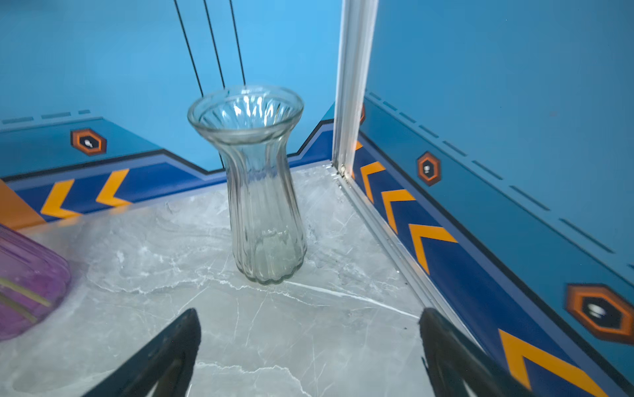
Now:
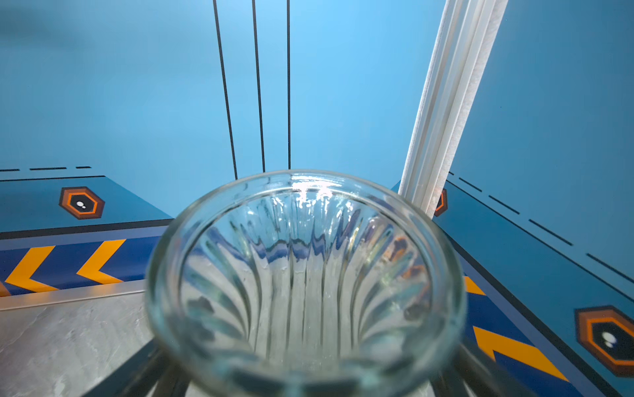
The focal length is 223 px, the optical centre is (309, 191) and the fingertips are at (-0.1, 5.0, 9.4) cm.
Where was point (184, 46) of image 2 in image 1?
[147, 3]
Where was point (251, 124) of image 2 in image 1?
[210, 64]
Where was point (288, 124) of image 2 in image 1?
[240, 62]
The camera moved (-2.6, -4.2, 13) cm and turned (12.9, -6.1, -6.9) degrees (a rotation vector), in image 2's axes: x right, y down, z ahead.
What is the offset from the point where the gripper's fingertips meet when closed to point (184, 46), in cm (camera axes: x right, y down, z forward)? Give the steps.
In image 1: (147, 3)
Lens distortion: small, but non-square pixels can throw off triangulation
Estimated depth ≈ 23.0 cm
Right of the camera ≈ -12.9 cm
Down from the camera ≈ -14.0 cm
From the fingertips = (right, down, depth) − fingertips = (-12.9, -14.0, 23.0) − (-0.1, 5.0, 9.4) = (-12.8, -19.0, 13.6) cm
Is that point where the fingertips would close? no
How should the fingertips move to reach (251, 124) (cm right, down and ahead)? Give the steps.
In image 1: (210, 64)
Lens distortion: small
Corrected for the turn = (210, 64) rotated by (-12.9, 6.1, 6.9) degrees = (256, 119)
Disparity in x = 256 − 251 = 5 px, too small to triangulate
Estimated depth ≈ 27.8 cm
Right of the camera ≈ -7.2 cm
Down from the camera ≈ -7.8 cm
From the fingertips = (right, down, depth) − fingertips = (-7.2, -7.8, 27.8) − (-0.1, 5.0, 9.4) = (-7.1, -12.8, 18.4) cm
Is that point where the fingertips would close? no
